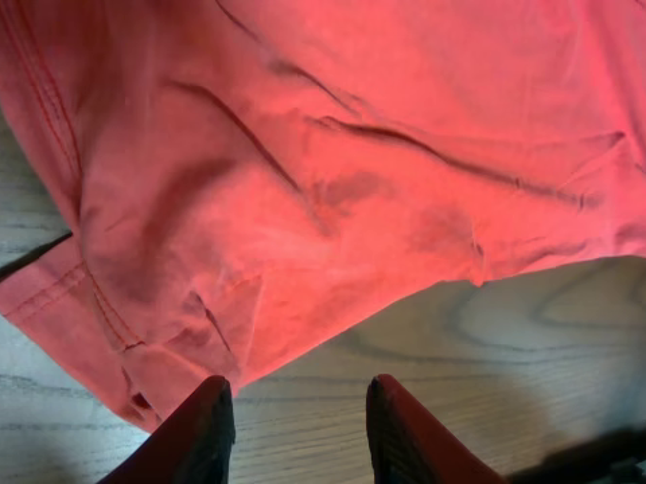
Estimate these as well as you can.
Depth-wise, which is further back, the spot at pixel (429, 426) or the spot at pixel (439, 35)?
The spot at pixel (439, 35), it's more distant.

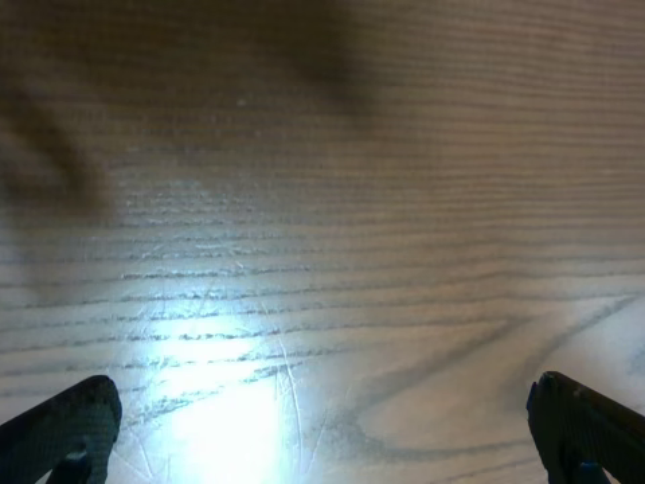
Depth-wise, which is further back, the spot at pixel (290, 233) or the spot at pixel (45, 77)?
The spot at pixel (290, 233), it's more distant.

